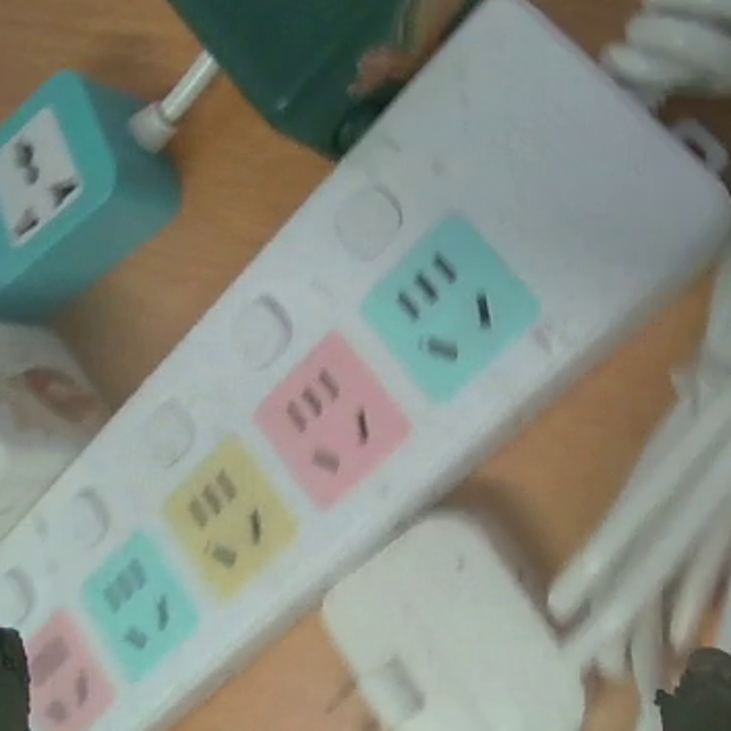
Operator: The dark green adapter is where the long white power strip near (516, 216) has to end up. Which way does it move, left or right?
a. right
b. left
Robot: b
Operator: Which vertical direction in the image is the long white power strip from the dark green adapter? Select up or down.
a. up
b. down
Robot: b
